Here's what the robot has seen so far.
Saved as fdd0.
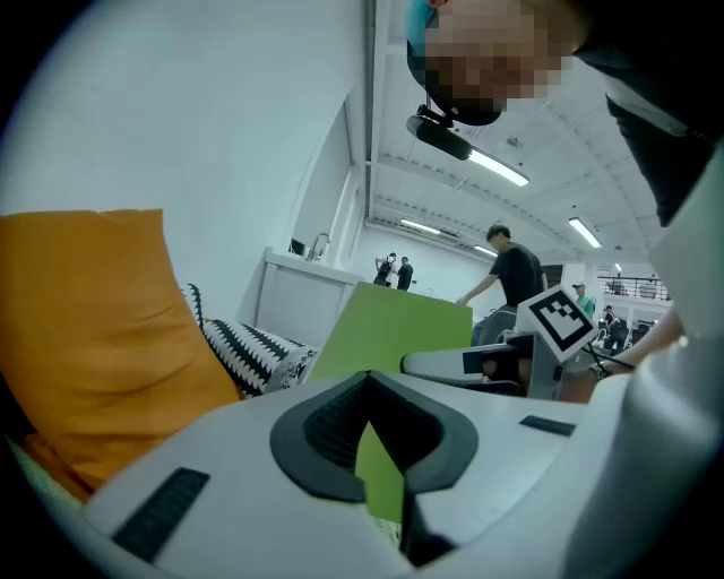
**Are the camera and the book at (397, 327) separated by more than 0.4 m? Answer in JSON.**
{"value": false}

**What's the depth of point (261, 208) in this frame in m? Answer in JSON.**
{"value_m": 0.622}

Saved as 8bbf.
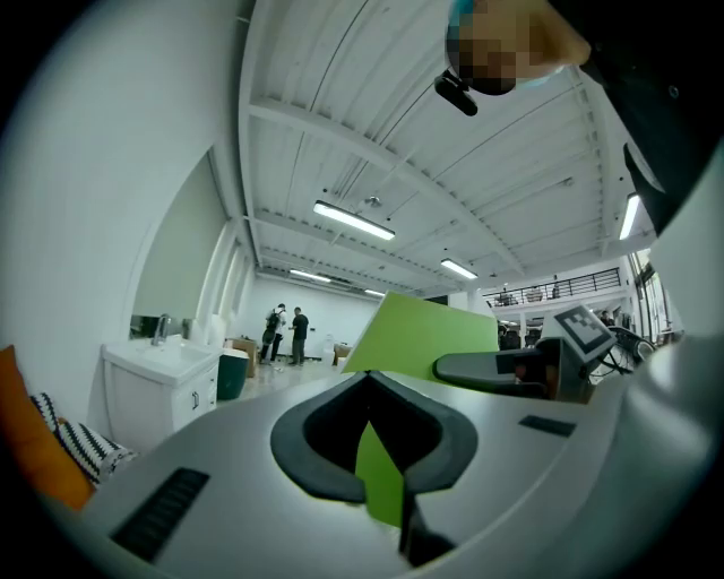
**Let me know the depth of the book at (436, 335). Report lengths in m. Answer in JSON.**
{"value_m": 0.192}

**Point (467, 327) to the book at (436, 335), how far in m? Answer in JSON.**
{"value_m": 0.044}

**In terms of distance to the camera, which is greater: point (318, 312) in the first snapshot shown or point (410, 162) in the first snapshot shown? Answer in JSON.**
{"value": "point (410, 162) in the first snapshot shown"}

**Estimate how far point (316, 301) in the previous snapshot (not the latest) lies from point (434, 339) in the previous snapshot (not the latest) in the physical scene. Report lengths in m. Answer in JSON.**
{"value_m": 0.690}

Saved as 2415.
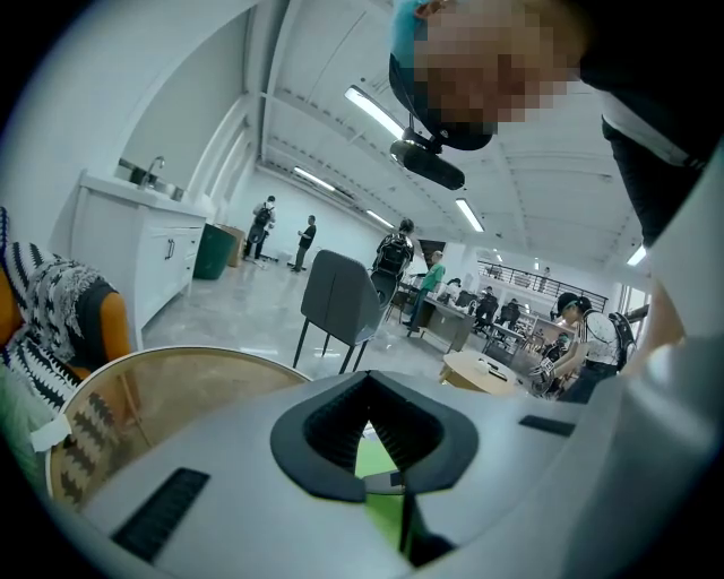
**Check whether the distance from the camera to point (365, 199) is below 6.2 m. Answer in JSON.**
{"value": true}

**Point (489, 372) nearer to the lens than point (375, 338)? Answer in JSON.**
{"value": true}

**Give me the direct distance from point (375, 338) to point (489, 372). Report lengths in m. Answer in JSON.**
{"value_m": 1.379}

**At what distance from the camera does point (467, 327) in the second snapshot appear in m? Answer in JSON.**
{"value_m": 0.193}

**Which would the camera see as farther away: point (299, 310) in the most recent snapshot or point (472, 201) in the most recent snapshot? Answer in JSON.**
{"value": "point (472, 201) in the most recent snapshot"}

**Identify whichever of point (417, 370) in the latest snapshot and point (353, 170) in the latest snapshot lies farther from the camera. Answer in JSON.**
{"value": "point (353, 170) in the latest snapshot"}

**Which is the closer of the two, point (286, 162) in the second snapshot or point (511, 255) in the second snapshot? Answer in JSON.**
{"value": "point (286, 162) in the second snapshot"}

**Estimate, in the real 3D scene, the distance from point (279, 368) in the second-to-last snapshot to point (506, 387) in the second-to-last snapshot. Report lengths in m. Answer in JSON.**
{"value_m": 4.643}

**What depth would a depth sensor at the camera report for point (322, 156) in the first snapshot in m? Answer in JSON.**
{"value_m": 1.374}

